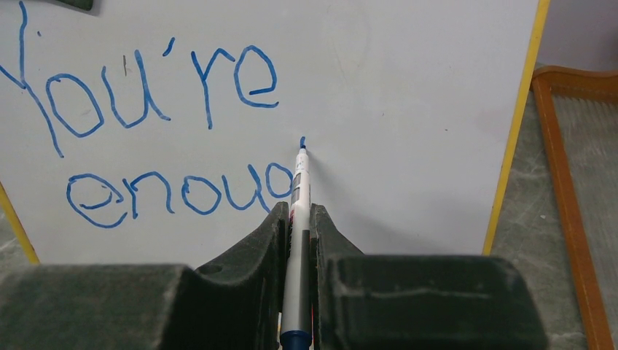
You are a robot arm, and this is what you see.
Of the surface at (432,272) and the surface at (589,181), the lower depth value goes to the surface at (432,272).
Of the surface at (138,103) and the surface at (549,317), the lower depth value goes to the surface at (138,103).
Of the surface at (382,246) and the surface at (588,274), the lower depth value goes to the surface at (382,246).
The surface at (164,25) appears at a camera distance of 174 mm.
